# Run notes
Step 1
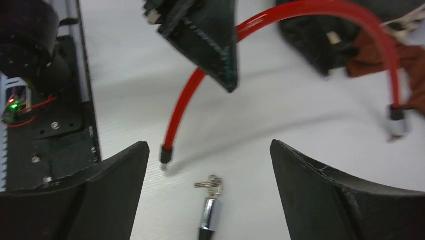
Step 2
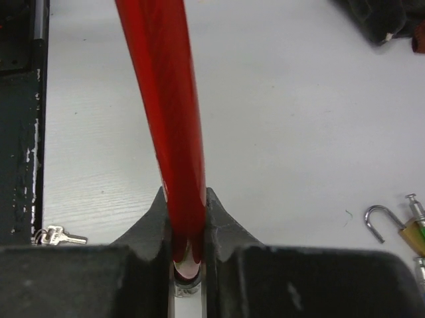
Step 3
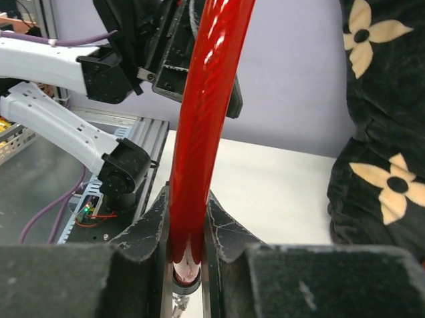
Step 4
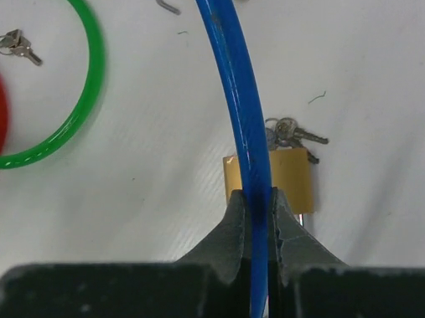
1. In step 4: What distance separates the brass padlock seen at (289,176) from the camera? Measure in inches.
Roughly 10.5 inches from the viewpoint.
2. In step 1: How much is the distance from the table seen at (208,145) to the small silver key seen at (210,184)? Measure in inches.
Roughly 2.4 inches.
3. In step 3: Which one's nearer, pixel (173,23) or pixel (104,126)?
The nearer one is pixel (173,23).
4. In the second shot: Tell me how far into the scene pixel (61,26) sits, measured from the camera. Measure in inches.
That's 14.1 inches.
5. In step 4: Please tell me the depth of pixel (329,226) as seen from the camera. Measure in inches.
Maybe 10.6 inches.
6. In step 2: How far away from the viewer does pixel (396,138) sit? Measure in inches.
Roughly 13.8 inches from the viewpoint.
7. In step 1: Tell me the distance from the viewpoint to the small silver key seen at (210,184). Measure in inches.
Its depth is about 12.4 inches.
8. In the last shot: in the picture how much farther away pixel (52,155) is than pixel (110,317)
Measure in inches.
Close to 12.8 inches.
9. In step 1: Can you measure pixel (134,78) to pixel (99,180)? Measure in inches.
Roughly 13.0 inches.
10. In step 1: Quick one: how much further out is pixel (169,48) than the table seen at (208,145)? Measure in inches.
Roughly 3.0 inches farther from the camera.
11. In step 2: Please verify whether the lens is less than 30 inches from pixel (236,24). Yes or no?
Yes
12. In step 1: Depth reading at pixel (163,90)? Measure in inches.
The depth is 15.0 inches.
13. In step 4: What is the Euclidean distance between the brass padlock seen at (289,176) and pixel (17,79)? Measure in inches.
That's roughly 11.4 inches.
